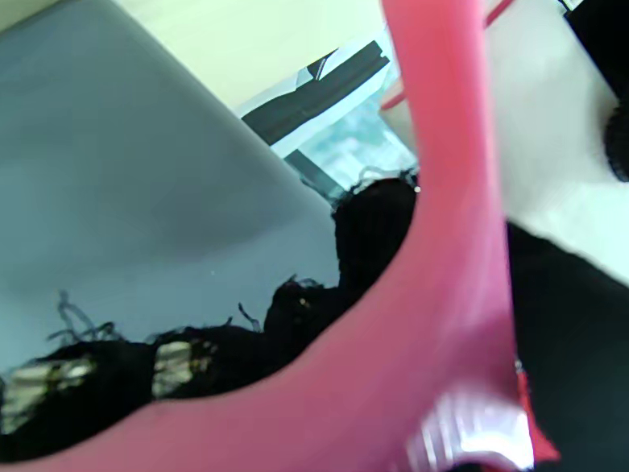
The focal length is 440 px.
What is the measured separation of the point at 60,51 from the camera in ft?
0.657

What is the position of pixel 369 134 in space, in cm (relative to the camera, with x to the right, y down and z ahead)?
(10.2, -18.5, 80.9)

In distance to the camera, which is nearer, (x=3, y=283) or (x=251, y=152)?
(x=3, y=283)

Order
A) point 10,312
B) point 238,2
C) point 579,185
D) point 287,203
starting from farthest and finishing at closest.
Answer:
point 238,2 → point 287,203 → point 10,312 → point 579,185

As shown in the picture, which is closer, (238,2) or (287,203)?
(287,203)

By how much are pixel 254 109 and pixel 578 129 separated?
659 mm

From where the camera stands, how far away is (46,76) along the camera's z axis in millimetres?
196

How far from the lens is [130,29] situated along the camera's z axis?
8.65 inches

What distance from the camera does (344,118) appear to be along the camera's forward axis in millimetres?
800

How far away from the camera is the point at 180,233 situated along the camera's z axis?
20.3 centimetres

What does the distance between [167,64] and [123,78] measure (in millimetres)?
25

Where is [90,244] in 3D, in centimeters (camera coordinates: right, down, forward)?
(-9.2, 0.4, 18.9)

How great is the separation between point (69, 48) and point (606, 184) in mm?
215

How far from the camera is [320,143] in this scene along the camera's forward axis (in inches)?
29.80

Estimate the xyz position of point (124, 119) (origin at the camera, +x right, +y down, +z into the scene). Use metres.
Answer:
(-0.085, -0.052, 0.205)

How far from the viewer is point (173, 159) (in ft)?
0.689

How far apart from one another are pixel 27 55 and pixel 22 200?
0.209 feet

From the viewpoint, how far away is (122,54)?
211 millimetres

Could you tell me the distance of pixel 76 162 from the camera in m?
0.194

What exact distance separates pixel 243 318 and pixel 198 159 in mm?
78

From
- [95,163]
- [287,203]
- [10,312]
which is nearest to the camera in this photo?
[10,312]

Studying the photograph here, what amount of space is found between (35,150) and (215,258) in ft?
0.277

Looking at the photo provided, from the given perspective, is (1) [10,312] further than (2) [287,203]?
No
